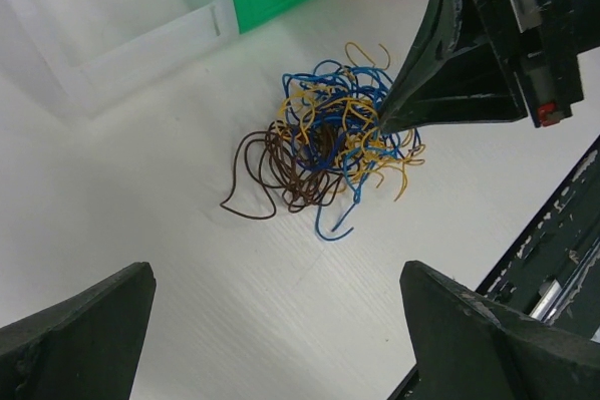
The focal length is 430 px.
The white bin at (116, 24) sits 10 inches from the gripper's fingertips.
